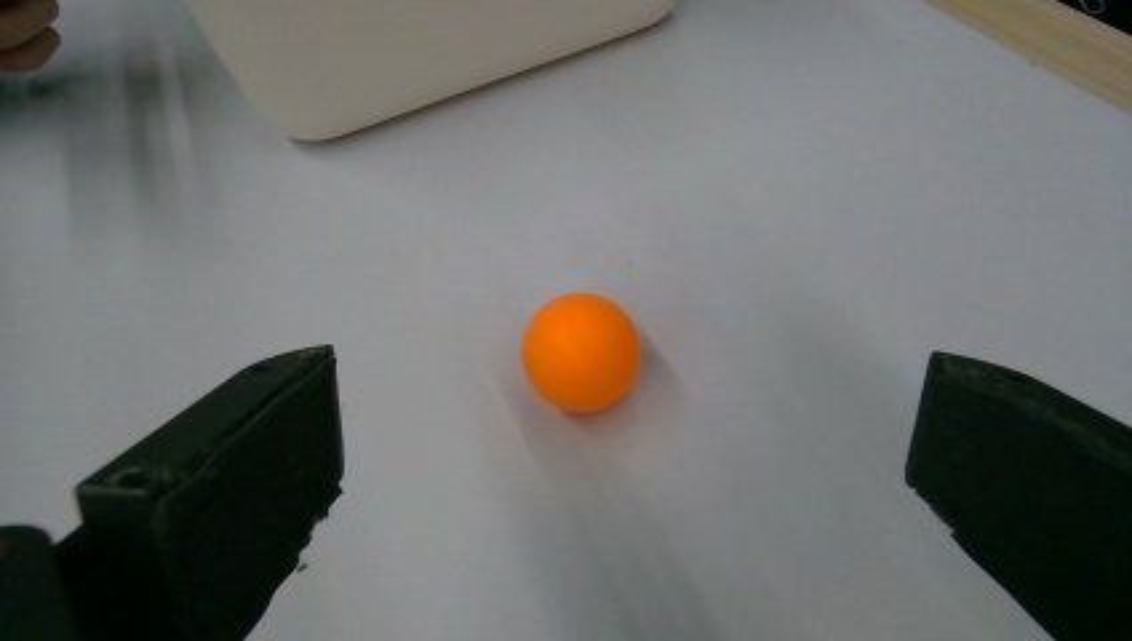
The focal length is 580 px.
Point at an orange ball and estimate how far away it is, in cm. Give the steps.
Location: (580, 340)
Endpoints: (521, 352), (639, 352)
Size in the image = 639 - 521 = 118 px
Real size ~ 3.8 cm
Depth = focal length * real size / size in the image = 580 * 3.8 / 118 = 18.7 cm
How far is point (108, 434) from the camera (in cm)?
22.6
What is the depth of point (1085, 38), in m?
0.31
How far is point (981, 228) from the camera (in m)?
0.23
